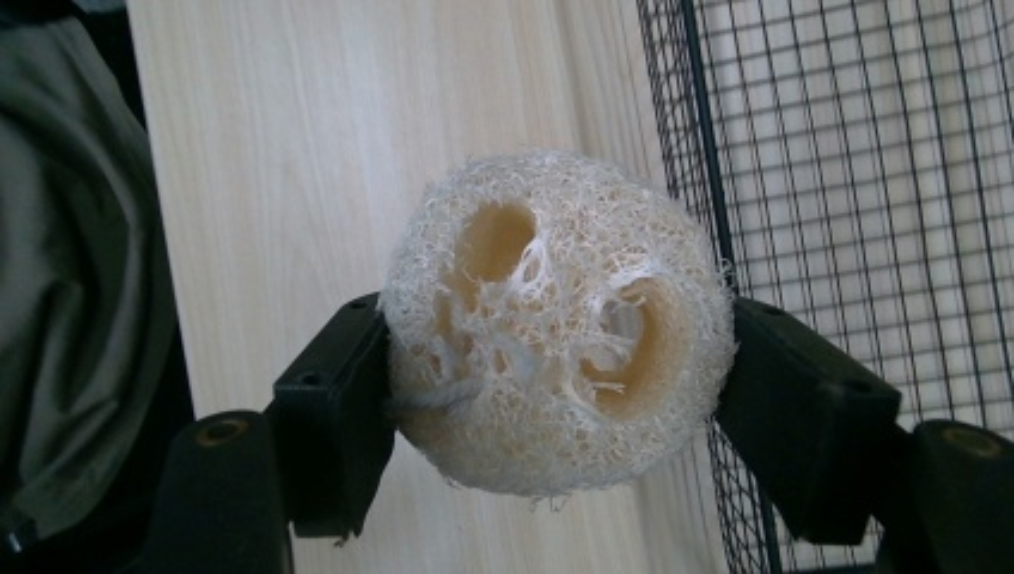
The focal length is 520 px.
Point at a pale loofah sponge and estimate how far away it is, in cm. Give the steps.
Pixel: (558, 302)
Edges: (541, 151), (573, 489)
Span in the image = sqrt((573 - 541)^2 + (489 - 151)^2) = 340 px
True span: about 5.0 cm
Depth = focal length * true span / span in the image = 520 * 5.0 / 340 = 7.6 cm
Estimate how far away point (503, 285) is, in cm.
7.4
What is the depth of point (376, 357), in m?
0.078
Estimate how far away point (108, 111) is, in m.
0.330
